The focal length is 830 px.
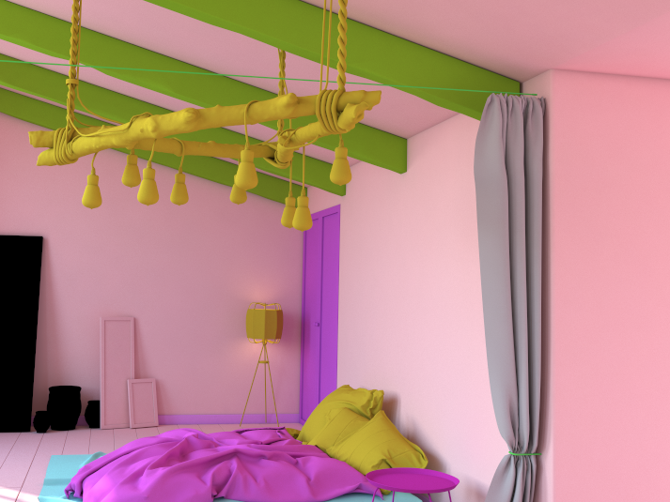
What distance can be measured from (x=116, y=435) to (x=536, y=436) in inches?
226

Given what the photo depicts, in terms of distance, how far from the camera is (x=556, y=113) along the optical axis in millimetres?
4767

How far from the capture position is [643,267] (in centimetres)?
487

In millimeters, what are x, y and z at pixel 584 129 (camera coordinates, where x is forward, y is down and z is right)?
(4808, -699, 1420)

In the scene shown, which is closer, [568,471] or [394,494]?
[568,471]

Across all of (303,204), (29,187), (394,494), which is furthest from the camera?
(29,187)

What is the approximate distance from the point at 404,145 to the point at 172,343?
4.45m

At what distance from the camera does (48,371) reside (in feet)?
31.7

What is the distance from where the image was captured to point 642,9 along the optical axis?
3.84 meters

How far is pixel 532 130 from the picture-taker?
479 cm

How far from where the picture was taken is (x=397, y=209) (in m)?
7.19

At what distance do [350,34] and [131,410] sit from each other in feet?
20.5

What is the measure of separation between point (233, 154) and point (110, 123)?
18.1 ft

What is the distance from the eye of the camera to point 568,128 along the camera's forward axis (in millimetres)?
4785

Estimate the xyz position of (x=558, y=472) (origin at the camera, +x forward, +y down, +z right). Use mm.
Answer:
(4671, 1211, 1220)

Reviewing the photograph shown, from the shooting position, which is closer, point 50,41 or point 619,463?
point 619,463

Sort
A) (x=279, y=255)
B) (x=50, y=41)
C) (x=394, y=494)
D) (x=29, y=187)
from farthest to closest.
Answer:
(x=279, y=255) → (x=29, y=187) → (x=50, y=41) → (x=394, y=494)

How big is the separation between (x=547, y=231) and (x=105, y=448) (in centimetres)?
545

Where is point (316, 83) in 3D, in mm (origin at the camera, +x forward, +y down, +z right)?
(6197, -1253, -141)

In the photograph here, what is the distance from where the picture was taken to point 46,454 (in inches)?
315

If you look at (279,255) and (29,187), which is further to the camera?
(279,255)

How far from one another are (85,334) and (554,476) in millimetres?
6595

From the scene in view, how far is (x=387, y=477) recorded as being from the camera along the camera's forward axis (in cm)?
557
